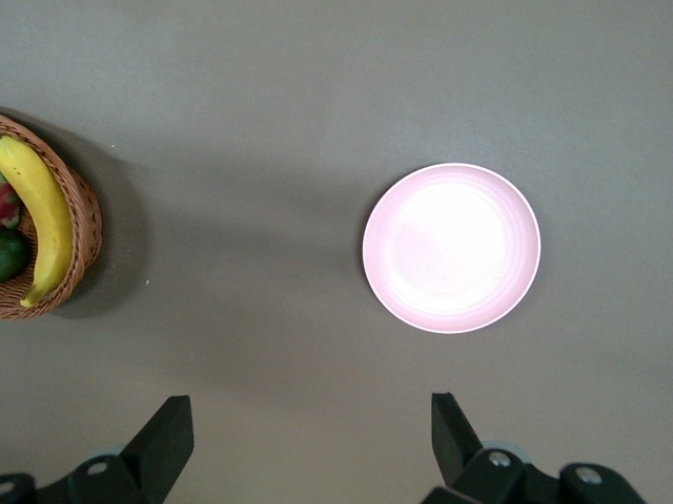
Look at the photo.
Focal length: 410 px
1. Please say whether the banana @ (24, 168) lies to the right of the robot's hand. Write 1 for yes and 0 for no.
0
2. Seen from my wrist camera, is the pale pink round plastic plate @ (452, 244) above or below my line, and how far?
Up by 3.5 cm
3. What distance is the banana @ (24, 168) from the camera at?
42.6 cm
4. In which direction and by how much should the end effector translate sideways to align with the pale pink round plastic plate @ (452, 244)?
Right by 14.6 cm
5. need the TCP aimed at the banana @ (24, 168), camera frame up or down?
Up
6. Robot self-check: advance 50 cm in gripper direction; still short of the pale pink round plastic plate @ (452, 244)? Write 1 for yes and 0 for no.
0
